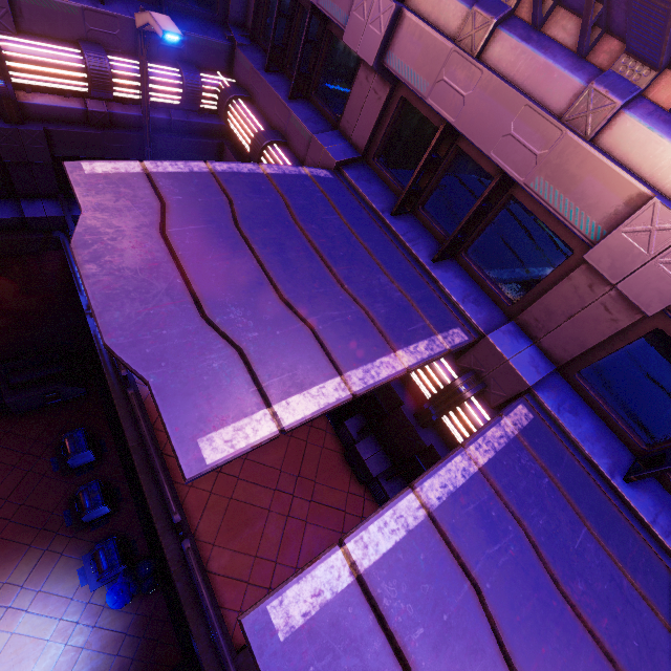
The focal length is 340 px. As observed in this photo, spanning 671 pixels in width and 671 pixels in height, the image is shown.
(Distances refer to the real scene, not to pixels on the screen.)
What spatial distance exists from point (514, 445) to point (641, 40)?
4128 millimetres

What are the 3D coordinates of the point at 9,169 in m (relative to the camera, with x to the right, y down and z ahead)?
(-7.85, -4.01, 8.09)

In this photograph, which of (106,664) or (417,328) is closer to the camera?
(417,328)

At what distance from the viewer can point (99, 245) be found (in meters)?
3.51

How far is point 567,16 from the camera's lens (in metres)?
3.69

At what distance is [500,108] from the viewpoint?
13.2 ft

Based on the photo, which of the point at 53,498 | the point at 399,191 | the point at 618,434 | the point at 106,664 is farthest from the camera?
the point at 53,498

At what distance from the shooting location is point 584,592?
10.3ft

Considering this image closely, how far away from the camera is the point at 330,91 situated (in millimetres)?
7016

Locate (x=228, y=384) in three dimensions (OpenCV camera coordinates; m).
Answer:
(-0.99, 0.45, 3.10)

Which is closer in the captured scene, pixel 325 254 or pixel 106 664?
pixel 325 254

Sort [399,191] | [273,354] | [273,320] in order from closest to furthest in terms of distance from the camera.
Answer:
1. [273,354]
2. [273,320]
3. [399,191]

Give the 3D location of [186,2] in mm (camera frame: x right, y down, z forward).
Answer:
(-3390, -7554, 7613)

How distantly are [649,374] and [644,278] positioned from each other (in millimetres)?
1565

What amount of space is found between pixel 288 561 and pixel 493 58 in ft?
30.0

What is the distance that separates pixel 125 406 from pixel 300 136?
689cm

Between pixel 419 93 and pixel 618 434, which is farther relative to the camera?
pixel 419 93

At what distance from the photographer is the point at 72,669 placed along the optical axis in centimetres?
874

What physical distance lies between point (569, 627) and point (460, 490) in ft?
4.40

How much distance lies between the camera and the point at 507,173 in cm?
415

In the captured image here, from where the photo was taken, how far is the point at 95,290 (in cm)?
321

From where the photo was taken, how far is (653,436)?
4.26 m

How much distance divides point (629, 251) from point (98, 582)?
14.2 metres
